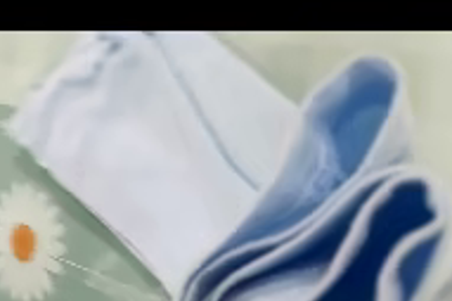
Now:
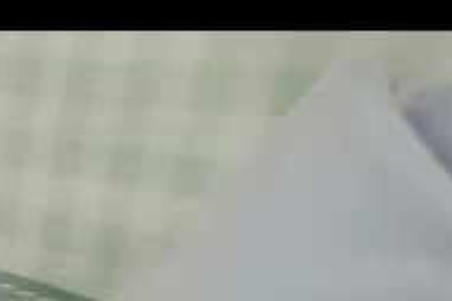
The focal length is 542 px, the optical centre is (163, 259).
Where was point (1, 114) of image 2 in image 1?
out of view
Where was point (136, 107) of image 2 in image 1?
out of view
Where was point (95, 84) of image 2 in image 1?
out of view
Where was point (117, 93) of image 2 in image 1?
out of view
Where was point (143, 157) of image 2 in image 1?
out of view
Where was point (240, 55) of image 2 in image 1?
out of view
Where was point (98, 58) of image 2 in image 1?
out of view
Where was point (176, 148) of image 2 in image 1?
out of view
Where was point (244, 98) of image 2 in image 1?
out of view
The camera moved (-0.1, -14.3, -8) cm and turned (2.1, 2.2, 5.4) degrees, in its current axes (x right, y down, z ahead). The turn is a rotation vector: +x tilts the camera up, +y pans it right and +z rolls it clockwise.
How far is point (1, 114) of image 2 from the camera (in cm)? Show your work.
Same point in image 1: out of view, so can't triangulate
Depth ≈ 63.7 cm
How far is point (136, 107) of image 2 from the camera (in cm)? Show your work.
Same point in image 1: out of view, so can't triangulate
Depth ≈ 53.6 cm
